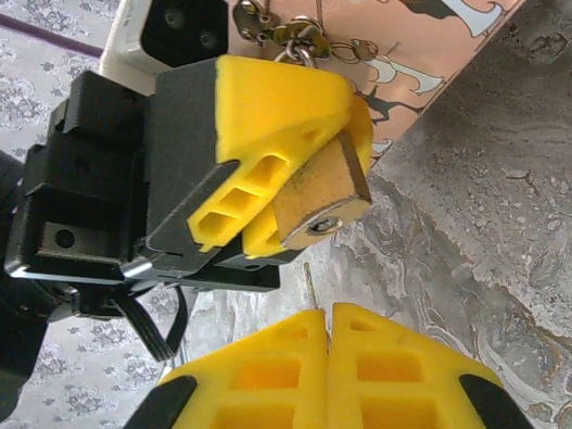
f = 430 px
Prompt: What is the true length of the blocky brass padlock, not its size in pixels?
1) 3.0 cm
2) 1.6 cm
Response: 1

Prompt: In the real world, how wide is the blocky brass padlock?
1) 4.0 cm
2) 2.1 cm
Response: 2

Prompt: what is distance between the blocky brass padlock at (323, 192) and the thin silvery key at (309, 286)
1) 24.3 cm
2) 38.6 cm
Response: 1

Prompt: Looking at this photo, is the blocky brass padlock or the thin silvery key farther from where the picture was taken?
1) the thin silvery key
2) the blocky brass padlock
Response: 1

